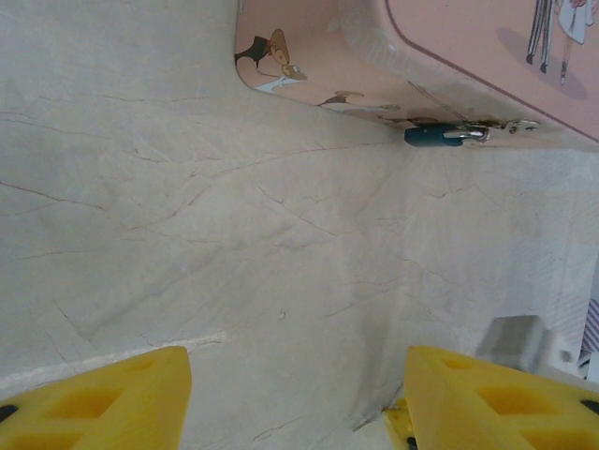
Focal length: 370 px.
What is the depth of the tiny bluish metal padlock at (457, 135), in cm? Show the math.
Real size ≈ 4.7 cm
Opposite edges: (404, 135), (489, 135)
Apparent size = 489 - 404 = 85 px
Distance from the camera = focal length × real size / apparent size = 370 × 4.7 / 85 = 20.5 cm
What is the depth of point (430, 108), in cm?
17.0
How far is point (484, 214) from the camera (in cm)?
32.2
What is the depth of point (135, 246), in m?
0.150
